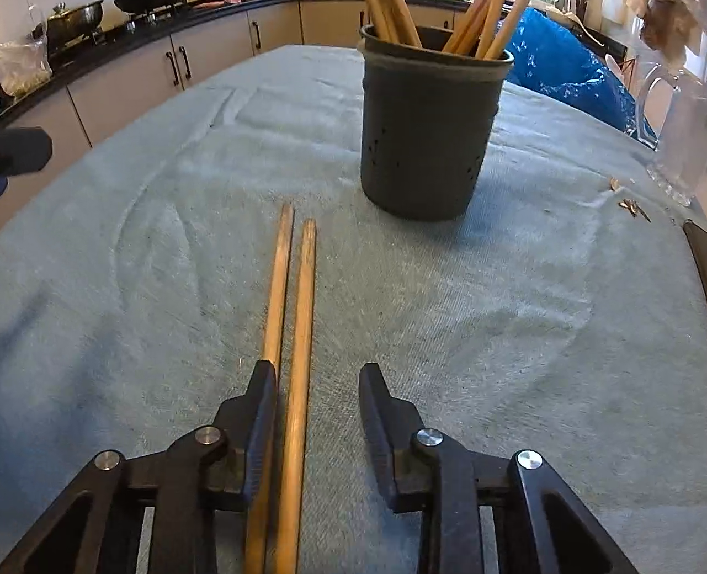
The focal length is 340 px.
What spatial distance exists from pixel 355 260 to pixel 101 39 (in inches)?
51.11

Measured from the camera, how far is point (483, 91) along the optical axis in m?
0.131

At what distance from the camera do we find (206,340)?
0.470ft

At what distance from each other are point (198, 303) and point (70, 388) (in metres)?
0.084

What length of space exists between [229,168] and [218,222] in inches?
2.47

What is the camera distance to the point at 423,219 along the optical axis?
19.4 cm

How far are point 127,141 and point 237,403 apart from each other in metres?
0.323

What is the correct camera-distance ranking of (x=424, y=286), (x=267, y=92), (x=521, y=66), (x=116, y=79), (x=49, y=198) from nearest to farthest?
(x=424, y=286) → (x=49, y=198) → (x=267, y=92) → (x=521, y=66) → (x=116, y=79)

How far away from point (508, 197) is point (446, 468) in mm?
203

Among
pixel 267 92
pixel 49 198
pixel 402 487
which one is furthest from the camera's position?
pixel 267 92

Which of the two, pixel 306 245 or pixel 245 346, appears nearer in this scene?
pixel 245 346

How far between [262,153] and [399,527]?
25.2 cm

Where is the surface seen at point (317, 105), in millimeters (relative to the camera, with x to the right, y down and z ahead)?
(-32, -178, 298)

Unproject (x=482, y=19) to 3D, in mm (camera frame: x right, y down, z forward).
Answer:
(81, -153, 140)

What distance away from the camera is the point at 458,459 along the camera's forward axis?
0.069 meters

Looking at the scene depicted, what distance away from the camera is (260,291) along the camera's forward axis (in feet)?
0.530

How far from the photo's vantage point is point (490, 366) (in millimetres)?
141

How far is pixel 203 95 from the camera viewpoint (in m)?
0.334

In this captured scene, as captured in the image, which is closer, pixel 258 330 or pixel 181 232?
pixel 258 330

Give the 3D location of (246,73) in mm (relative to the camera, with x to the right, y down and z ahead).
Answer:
(-138, -292, 378)

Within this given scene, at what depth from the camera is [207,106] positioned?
0.307 m

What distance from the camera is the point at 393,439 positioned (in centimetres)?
7.8

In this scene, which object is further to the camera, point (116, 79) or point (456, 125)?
point (116, 79)
